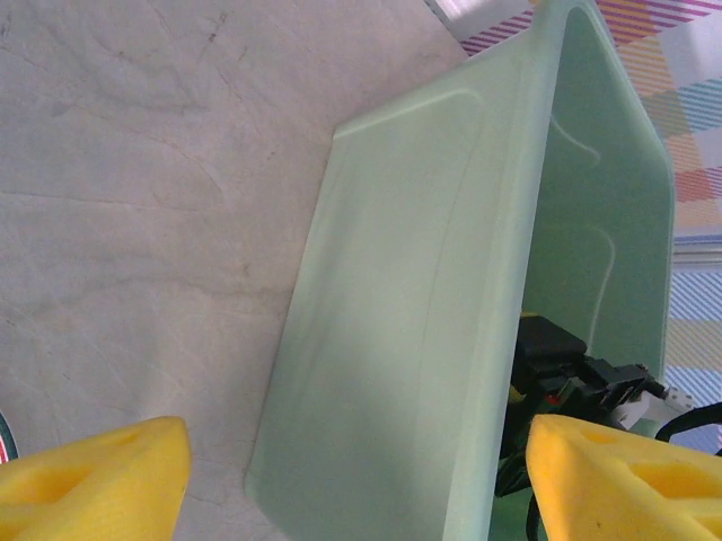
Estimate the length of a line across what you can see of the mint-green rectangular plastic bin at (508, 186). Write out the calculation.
Real size ≈ 28.7 cm
Edges: (309, 236), (663, 327)
Apparent size = √((663 − 309)² + (327 − 236)²) = 366 px
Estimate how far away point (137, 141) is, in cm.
26.0
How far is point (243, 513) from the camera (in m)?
0.307
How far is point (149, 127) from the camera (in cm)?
26.5
